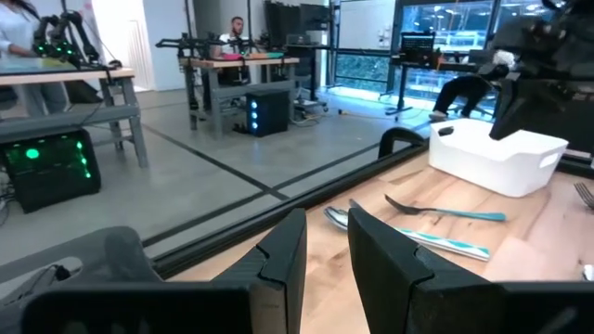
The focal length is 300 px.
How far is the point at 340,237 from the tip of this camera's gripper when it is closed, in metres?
0.289

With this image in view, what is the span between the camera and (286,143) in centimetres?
324.2

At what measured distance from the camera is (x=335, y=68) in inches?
210.81

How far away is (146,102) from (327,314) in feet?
16.914

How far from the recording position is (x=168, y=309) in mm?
35

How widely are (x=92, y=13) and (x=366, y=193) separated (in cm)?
495.6

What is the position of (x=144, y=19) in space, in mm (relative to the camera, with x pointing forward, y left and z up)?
(4256, 2224, 2144)

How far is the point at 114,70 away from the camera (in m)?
2.171

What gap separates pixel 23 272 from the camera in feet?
0.710

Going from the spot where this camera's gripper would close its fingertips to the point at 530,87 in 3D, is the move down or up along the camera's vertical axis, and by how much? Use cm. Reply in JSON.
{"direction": "up", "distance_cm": 11.7}

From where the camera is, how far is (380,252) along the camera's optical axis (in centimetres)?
7.3

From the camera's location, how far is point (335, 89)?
17.918 feet

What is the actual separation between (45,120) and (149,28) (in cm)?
293.5

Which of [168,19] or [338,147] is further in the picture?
[168,19]

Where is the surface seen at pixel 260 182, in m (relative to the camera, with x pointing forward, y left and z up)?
(2.367, 0.311, -0.097)

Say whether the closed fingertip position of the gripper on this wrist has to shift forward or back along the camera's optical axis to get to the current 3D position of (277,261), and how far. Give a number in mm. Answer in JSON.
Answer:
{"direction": "back", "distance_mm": 43}

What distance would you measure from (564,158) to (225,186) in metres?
2.033

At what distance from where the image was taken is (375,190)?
50.8 centimetres

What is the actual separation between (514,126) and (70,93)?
10.396 feet

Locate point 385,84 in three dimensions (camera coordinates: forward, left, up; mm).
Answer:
(4778, -1361, 1355)

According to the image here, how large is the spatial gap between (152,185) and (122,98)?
810 mm

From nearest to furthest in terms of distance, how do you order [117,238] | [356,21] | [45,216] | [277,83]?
[117,238]
[45,216]
[277,83]
[356,21]

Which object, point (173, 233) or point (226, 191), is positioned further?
point (226, 191)

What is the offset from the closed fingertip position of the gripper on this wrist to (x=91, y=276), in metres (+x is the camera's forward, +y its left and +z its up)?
(0.125, 0.175, -0.065)

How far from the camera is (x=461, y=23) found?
12.800 feet

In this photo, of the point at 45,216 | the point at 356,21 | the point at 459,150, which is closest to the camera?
the point at 459,150

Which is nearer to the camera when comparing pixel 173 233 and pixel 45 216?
pixel 173 233
